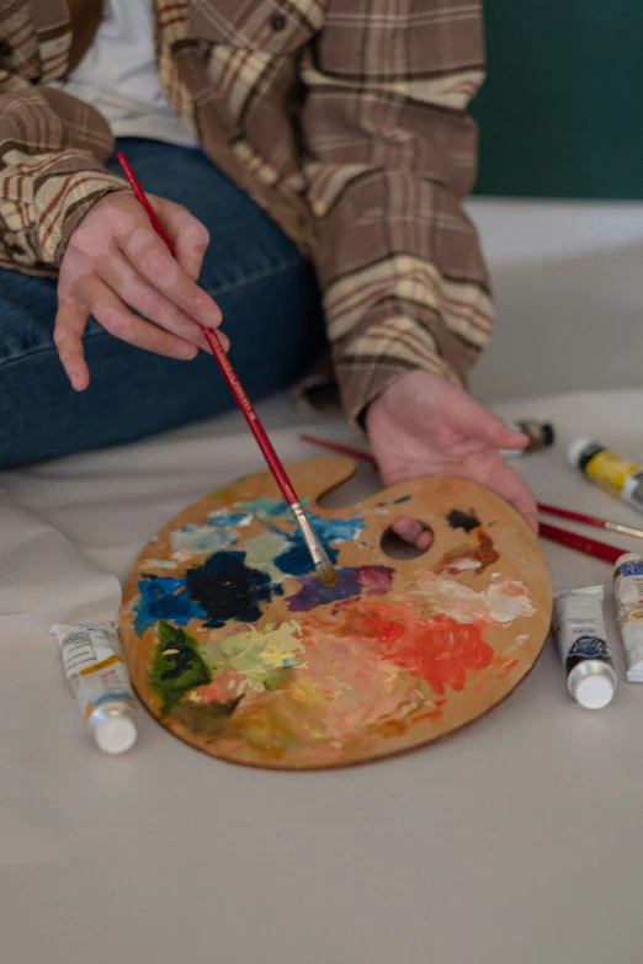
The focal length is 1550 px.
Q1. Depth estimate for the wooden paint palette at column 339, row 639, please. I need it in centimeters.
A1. 77.8 cm

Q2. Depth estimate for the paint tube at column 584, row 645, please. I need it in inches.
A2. 30.2 in

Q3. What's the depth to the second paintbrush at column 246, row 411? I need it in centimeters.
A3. 81.0 cm

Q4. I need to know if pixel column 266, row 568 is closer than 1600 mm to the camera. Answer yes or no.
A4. yes

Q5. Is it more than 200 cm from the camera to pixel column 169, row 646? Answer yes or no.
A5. no

